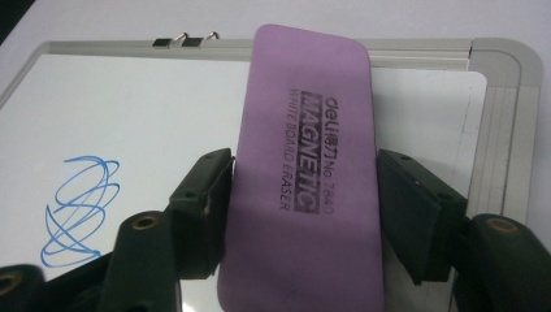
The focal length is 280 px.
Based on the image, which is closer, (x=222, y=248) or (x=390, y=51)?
(x=222, y=248)

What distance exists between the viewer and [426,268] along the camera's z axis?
0.071 metres

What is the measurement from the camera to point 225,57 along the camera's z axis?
192mm

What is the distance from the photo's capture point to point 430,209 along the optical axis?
0.223 ft

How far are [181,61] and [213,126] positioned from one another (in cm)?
7.3

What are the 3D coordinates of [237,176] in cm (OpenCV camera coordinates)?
(-1.2, 0.7, 9.0)

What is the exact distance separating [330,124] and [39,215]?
223 mm

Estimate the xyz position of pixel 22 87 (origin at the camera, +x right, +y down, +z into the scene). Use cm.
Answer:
(-27.2, -7.3, 30.3)

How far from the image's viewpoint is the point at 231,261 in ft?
0.267

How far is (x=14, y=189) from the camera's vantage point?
229 mm

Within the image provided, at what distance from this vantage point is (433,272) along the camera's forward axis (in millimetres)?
71

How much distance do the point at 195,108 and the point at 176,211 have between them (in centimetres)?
12.7

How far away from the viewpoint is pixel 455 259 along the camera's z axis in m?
0.067

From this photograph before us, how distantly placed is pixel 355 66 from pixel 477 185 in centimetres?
6.6

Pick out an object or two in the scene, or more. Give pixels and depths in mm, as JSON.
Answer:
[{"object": "purple whiteboard eraser", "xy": [306, 176], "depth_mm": 91}]

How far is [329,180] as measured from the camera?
0.298 feet

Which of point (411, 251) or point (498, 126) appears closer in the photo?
point (411, 251)

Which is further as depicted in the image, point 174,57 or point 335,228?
point 174,57
